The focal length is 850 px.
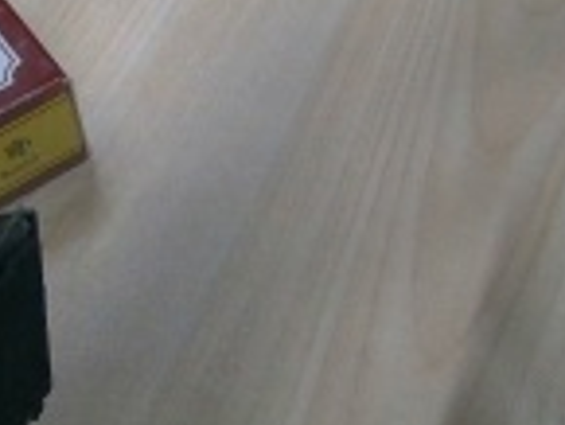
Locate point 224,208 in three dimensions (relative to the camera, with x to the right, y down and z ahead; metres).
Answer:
(-0.010, -0.001, 0.150)

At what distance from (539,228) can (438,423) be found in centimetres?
4.1

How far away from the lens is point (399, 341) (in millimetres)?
139

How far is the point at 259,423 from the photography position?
13.2 cm

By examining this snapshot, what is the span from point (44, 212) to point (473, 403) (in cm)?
7.9

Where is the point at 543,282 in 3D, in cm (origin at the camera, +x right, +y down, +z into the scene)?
(4.5, 1.2, 14.5)

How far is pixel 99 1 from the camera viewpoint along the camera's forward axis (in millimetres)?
173

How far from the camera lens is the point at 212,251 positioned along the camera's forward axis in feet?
0.479

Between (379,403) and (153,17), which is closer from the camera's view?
(379,403)

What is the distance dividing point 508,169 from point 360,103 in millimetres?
30

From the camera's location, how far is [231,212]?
5.90 inches

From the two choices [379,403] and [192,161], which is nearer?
[379,403]

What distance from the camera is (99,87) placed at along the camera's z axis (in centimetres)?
16.3

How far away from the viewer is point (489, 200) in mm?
153

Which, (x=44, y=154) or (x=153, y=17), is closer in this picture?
(x=44, y=154)

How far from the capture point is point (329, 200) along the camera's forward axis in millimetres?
152

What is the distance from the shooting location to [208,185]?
0.500 feet

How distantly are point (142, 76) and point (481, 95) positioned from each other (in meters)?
0.066

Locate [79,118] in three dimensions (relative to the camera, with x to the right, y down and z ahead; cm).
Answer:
(-3.4, -1.6, 14.4)

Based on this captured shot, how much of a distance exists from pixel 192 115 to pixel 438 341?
62mm

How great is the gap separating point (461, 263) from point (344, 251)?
20 millimetres
